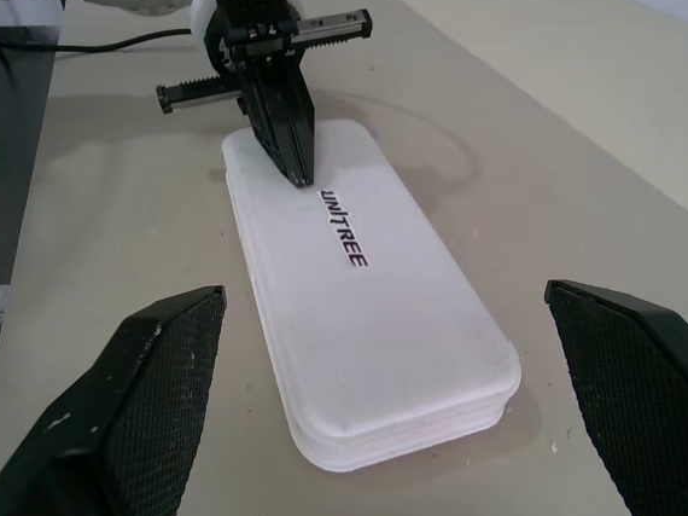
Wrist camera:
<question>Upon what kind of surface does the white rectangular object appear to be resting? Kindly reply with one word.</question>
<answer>Table</answer>
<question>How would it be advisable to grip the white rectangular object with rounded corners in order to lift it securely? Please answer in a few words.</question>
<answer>By its two long sides</answer>
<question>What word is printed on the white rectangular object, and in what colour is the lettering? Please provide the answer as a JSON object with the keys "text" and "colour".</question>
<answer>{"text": "UNITREE", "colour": "black"}</answer>
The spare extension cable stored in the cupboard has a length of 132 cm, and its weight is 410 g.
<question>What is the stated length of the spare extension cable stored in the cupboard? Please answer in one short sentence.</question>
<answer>The spare extension cable is 132 cm long.</answer>
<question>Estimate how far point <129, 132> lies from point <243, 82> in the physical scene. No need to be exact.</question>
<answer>112 millimetres</answer>
